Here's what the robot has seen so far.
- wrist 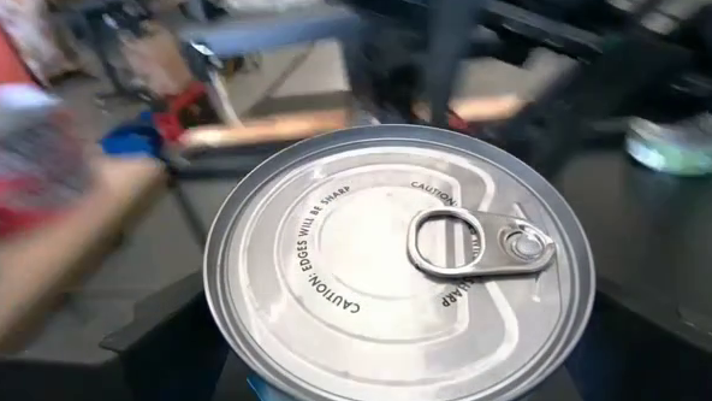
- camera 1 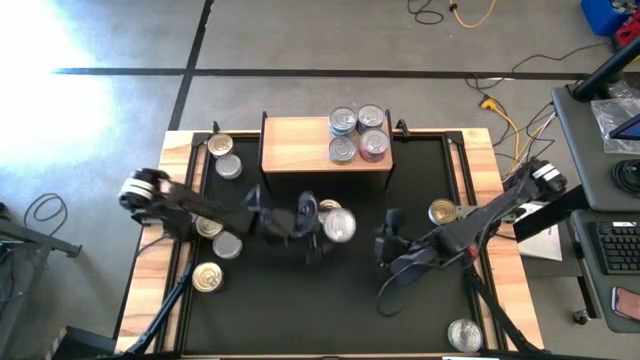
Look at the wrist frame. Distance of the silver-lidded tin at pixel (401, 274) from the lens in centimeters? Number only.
8.5
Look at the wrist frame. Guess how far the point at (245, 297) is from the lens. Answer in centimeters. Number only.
8.2
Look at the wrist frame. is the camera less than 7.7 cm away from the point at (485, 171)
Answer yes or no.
no
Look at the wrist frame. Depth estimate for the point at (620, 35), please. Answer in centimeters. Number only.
14.6
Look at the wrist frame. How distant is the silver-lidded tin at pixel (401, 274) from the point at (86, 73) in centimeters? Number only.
551.1
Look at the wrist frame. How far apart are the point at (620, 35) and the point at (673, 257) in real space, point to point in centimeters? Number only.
24.7
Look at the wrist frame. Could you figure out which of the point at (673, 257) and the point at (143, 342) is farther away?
point at (673, 257)
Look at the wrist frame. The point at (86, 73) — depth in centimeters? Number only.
440.7
